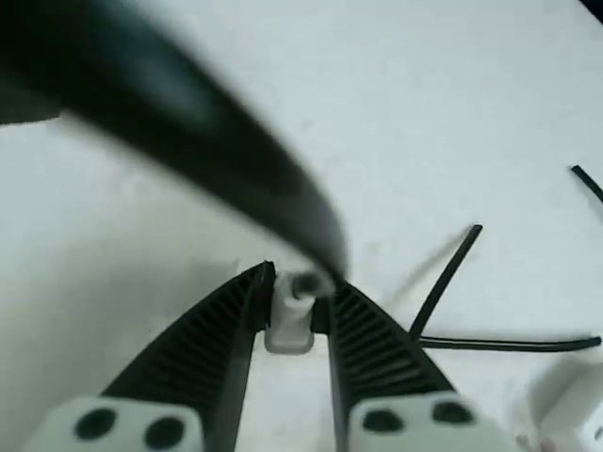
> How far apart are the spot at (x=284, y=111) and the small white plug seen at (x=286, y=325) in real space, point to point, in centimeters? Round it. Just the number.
14
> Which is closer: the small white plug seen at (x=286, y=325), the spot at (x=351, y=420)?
spot at (x=351, y=420)
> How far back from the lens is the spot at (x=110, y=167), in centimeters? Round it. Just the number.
20
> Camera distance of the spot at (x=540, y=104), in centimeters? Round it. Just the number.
27
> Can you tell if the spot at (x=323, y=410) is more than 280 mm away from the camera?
No
